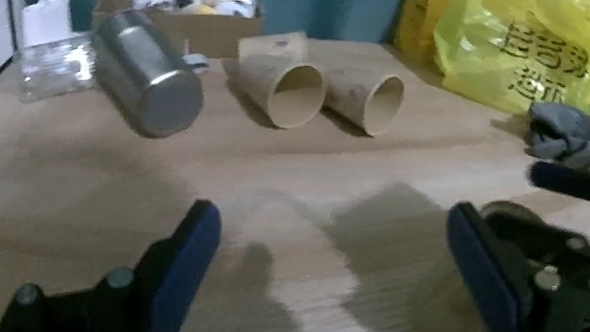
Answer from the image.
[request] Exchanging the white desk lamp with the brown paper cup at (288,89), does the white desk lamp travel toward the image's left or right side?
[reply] right
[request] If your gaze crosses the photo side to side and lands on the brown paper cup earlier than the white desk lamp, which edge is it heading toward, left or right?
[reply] left
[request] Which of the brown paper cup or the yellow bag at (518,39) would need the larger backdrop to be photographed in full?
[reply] the yellow bag
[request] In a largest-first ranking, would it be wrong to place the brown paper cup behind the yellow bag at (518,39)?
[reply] no
